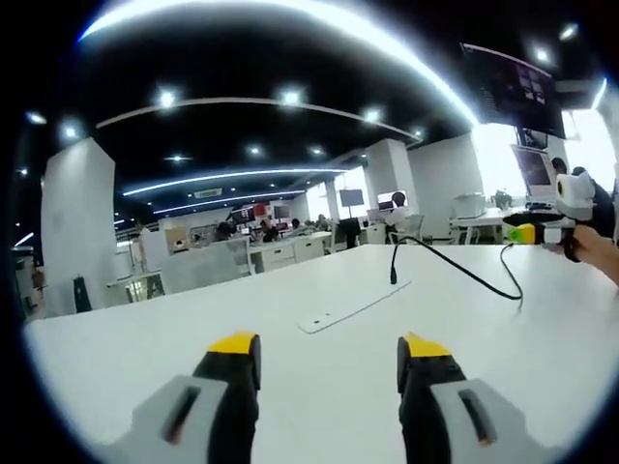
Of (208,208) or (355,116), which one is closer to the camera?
(355,116)

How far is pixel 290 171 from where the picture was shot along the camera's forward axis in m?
4.974

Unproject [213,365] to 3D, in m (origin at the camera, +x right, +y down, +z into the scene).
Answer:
(-0.056, 0.064, 0.077)

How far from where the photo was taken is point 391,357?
22.3 centimetres

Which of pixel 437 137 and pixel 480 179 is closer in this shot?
pixel 480 179

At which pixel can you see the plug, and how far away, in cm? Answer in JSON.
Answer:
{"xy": [394, 275], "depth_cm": 47.5}

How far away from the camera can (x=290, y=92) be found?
90.88 inches

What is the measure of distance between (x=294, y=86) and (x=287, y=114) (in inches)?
30.08

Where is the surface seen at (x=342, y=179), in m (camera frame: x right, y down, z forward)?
(0.597, -1.852, 6.219)

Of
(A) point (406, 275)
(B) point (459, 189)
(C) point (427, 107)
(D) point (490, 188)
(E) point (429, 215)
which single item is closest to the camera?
(A) point (406, 275)

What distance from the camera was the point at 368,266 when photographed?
2.315 feet

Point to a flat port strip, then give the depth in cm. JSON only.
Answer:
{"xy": [353, 307], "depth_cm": 39.6}

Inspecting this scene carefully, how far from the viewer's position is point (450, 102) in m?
2.508

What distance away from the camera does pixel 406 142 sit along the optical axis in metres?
4.379

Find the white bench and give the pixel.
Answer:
(145, 358)

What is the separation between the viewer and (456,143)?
3.672 meters

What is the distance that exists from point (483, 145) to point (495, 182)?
2.770 ft

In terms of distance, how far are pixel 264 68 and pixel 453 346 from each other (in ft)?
9.071

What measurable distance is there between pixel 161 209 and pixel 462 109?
7.118m

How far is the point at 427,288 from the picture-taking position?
0.410 meters
